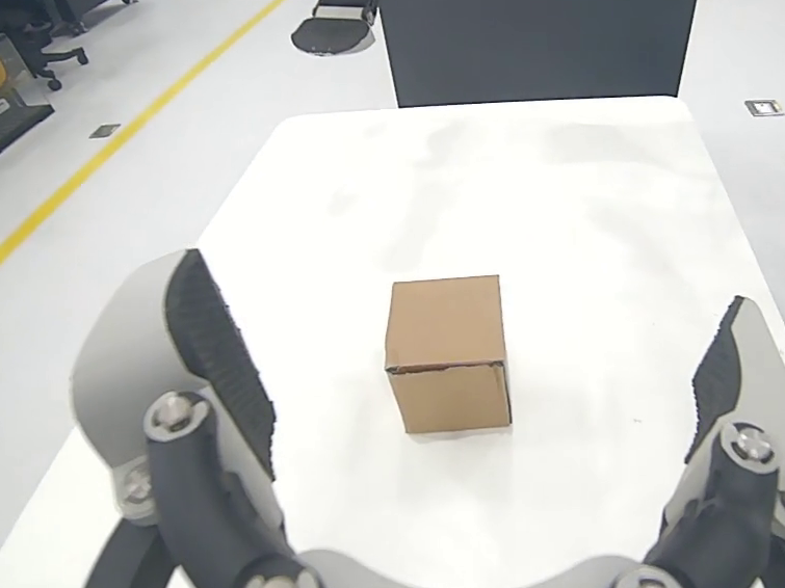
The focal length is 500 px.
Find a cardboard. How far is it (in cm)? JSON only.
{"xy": [445, 356], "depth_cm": 32.4}
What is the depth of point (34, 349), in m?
1.379
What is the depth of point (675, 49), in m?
1.183
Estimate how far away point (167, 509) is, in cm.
7.1
